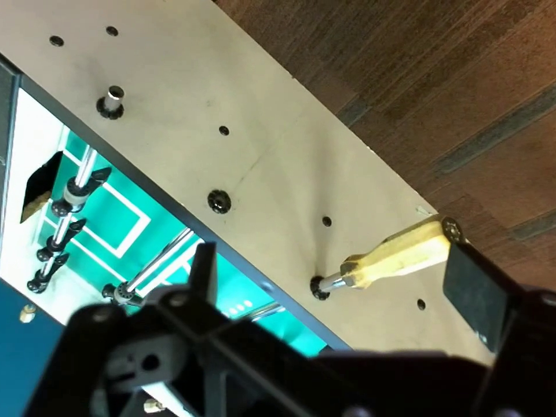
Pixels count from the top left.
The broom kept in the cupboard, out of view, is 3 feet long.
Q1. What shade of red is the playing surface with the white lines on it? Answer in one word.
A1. Green

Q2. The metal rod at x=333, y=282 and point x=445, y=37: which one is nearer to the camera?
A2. The metal rod at x=333, y=282

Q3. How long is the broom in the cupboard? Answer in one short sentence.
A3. The broom is 3 feet long.

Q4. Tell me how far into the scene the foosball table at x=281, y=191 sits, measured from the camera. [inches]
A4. Around 20.1 inches

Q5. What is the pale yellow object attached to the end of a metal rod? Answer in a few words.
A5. A foosball rod handle

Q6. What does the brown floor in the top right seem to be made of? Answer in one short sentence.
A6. It seems to be made of wood or a wood-look material.

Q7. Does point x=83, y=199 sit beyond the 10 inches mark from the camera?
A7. Yes

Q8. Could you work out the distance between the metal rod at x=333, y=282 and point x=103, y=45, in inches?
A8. Around 14.2 inches

